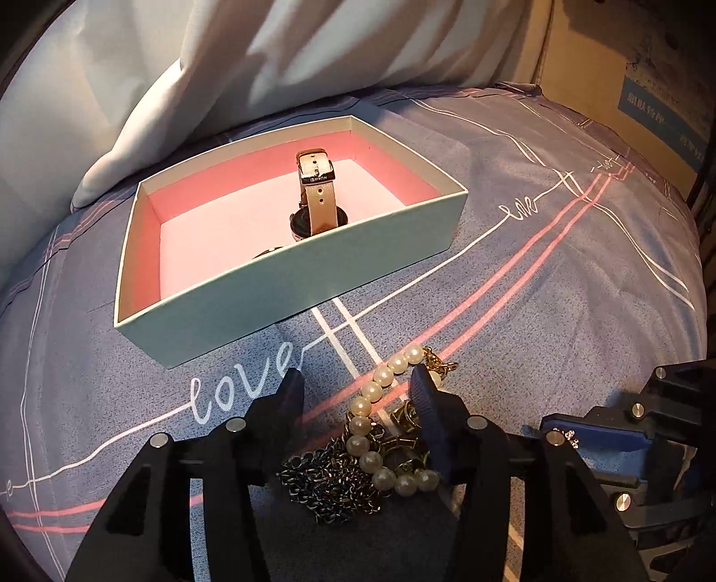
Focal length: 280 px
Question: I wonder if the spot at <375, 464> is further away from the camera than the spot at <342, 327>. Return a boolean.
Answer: false

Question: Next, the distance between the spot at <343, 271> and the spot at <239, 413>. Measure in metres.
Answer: 0.088

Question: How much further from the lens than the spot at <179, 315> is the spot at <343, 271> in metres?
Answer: 0.038

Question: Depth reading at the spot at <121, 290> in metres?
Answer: 0.097

